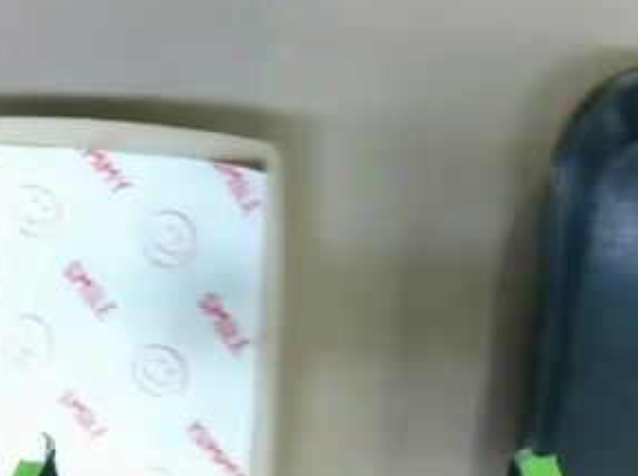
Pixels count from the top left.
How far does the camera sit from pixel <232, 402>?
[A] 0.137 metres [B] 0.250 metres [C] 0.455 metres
B
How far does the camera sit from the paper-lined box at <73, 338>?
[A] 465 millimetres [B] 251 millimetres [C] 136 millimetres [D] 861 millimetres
B
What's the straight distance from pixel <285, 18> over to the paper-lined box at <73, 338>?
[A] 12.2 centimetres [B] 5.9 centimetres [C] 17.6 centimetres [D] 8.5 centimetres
A
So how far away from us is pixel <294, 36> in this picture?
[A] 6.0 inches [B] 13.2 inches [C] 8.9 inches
C
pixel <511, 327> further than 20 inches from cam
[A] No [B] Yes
A
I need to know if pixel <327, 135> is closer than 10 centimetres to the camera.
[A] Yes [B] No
B
